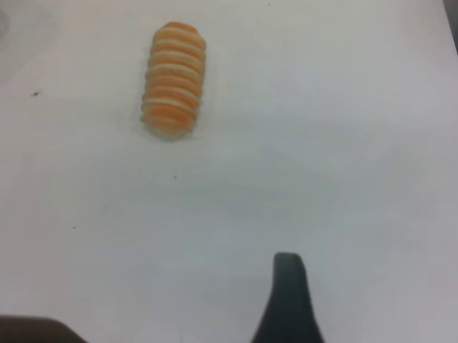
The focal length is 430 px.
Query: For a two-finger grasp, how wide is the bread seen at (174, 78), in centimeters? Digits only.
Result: 6.3
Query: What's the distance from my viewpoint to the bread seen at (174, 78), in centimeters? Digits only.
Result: 46.3
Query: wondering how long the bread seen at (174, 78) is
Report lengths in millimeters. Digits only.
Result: 139
